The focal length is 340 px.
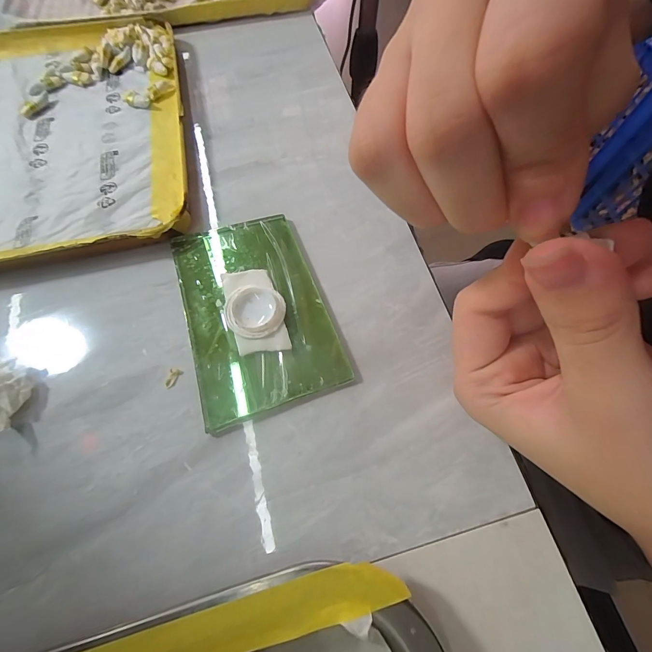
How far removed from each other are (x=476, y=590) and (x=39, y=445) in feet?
0.619

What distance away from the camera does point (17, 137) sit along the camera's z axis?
215 mm

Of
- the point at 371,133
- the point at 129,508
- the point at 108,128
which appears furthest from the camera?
the point at 108,128

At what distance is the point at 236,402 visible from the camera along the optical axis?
15.1 centimetres

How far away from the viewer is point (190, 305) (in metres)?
0.168

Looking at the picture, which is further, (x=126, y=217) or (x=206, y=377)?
(x=126, y=217)

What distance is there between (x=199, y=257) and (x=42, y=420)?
0.102 meters

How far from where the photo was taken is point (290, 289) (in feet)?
0.562

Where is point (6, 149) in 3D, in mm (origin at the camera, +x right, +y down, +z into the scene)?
(-199, -110, 210)

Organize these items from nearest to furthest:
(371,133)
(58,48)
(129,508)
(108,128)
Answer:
(371,133)
(129,508)
(108,128)
(58,48)

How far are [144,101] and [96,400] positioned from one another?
0.643 feet

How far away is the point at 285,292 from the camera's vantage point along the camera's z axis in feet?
0.557

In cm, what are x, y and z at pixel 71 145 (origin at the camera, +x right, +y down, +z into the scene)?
(-16.0, -11.4, 21.3)

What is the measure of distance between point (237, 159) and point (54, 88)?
14.5 centimetres

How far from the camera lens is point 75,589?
0.126m

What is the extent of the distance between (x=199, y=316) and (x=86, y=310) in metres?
0.060

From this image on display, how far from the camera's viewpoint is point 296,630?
10.6cm

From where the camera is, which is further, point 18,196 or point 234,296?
point 18,196

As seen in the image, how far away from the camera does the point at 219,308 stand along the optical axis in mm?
167

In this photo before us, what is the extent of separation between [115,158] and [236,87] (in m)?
0.100

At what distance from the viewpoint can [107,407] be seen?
153 millimetres

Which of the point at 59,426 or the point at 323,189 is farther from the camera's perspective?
the point at 323,189

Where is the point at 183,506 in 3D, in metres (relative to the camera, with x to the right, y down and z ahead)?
(-0.058, 0.073, 0.138)
